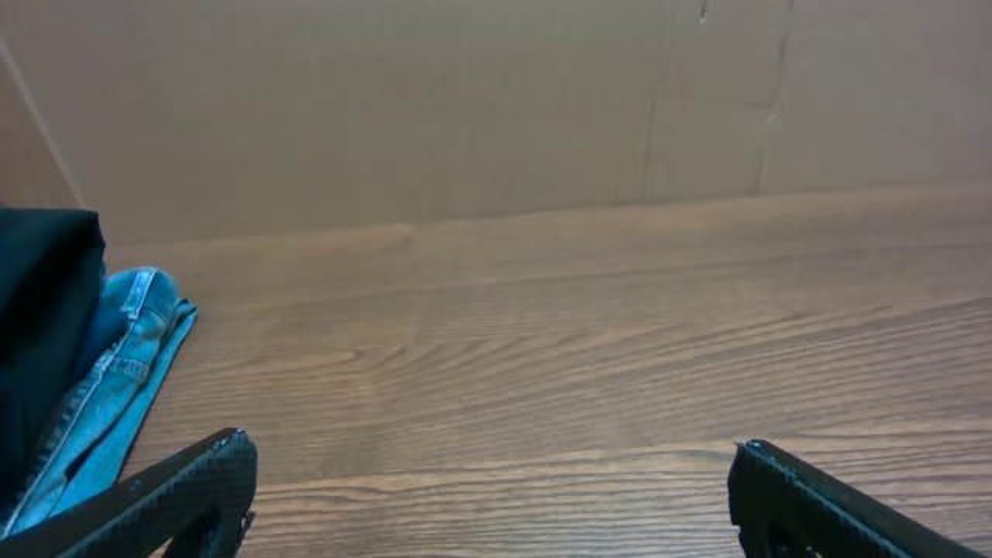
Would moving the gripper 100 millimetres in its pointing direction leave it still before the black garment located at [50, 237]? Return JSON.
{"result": true}
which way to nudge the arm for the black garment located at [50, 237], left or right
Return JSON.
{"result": "left"}
